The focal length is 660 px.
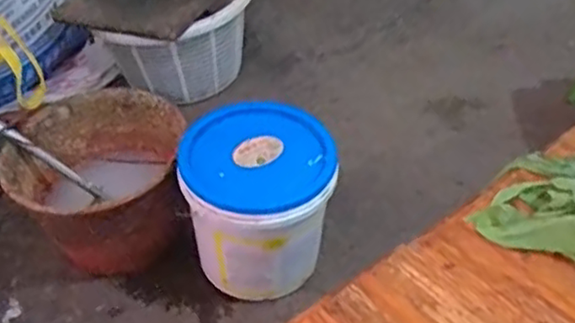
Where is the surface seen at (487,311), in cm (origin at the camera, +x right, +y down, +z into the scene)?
(15.5, 11.7, 51.4)

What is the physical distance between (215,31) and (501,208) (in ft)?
3.227

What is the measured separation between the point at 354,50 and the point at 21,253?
3.048 feet

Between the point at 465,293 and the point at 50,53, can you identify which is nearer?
the point at 465,293

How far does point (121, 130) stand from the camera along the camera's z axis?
4.391ft

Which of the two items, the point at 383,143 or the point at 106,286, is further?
the point at 383,143

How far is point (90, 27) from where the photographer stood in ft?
5.611

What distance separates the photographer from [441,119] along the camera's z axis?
1.479 metres

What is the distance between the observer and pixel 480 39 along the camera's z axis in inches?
63.64

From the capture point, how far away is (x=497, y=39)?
5.266ft

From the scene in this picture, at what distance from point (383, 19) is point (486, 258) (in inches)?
51.83

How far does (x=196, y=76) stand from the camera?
155.5 centimetres

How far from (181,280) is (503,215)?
0.738 metres

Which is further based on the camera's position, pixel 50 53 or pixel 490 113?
pixel 50 53

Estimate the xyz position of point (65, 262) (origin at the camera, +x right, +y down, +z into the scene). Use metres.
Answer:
(-0.424, 0.193, 1.228)

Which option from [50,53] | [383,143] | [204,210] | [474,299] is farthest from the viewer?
[50,53]

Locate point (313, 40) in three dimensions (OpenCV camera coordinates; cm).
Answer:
(6.6, -31.2, 172.6)

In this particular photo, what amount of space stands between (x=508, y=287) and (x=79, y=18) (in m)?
1.438

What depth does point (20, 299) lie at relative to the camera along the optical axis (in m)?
1.231

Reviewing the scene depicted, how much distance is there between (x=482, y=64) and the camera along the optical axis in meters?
1.564

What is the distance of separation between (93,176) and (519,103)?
3.004ft

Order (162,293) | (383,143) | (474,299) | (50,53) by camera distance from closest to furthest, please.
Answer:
(474,299) < (162,293) < (383,143) < (50,53)

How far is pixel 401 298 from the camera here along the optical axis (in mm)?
534
